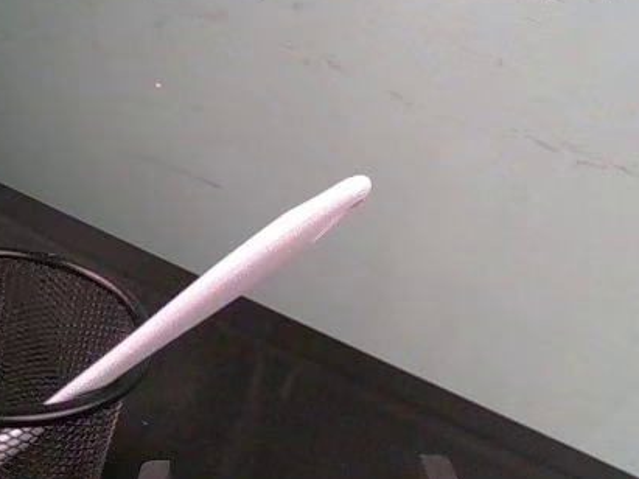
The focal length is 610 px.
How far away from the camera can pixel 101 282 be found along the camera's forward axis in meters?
0.223

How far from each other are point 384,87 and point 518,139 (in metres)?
0.147

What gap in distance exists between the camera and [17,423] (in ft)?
0.504

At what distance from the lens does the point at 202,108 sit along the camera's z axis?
0.711 metres

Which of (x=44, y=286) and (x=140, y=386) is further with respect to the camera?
(x=140, y=386)

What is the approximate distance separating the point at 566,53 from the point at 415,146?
0.546ft

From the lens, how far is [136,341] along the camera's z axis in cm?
18.0

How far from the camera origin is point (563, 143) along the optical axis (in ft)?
2.129

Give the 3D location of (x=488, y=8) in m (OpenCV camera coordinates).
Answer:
(0.163, -0.225, 0.621)

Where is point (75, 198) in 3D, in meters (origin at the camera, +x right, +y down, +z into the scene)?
(-0.325, -0.055, 0.787)

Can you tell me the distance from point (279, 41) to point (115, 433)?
494 millimetres

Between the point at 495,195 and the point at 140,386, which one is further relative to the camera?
the point at 495,195

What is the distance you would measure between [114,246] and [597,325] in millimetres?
535

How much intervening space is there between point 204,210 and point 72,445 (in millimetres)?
589

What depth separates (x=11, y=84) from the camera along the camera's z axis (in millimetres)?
751

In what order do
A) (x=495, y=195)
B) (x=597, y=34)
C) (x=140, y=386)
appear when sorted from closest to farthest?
(x=140, y=386) → (x=597, y=34) → (x=495, y=195)

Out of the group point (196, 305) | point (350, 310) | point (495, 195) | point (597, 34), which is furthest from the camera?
point (350, 310)

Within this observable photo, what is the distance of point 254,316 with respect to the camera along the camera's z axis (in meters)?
0.419

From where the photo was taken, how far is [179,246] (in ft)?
2.557

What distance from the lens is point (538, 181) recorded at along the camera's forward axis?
0.665 metres

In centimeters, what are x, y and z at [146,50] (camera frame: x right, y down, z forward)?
(-20.2, -22.1, 70.2)

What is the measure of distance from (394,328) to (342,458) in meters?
0.429
